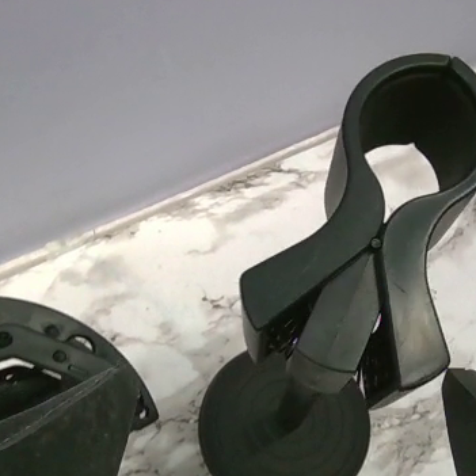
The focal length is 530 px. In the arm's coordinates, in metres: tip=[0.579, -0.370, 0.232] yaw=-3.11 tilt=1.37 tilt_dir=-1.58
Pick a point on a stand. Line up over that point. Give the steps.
Stand: pixel (341, 323)
Where the gripper would land: (292, 383)
Error right in the image ≈ 0.007 m
Error up in the image ≈ 0.005 m
Image right, in the arm's axes = (cos(yaw), sin(yaw)) = (cos(-3.11), sin(-3.11)) = (-1.000, -0.032)
Image up, in the arm's axes = (-sin(yaw), cos(yaw)) = (0.032, -1.000)
Move = error right × image right + error up × image up = 0.007 × (-1.000, -0.032) + 0.005 × (0.032, -1.000) = (-0.007, -0.005) m
Goal = tip + move = (0.579, -0.370) + (-0.007, -0.005) = (0.572, -0.375) m
Distance to move = √((-0.007)² + (-0.005)²) = 0.009 m
Lined up to begin with (within 0.02 m)? 0.009 < 0.02, so yes
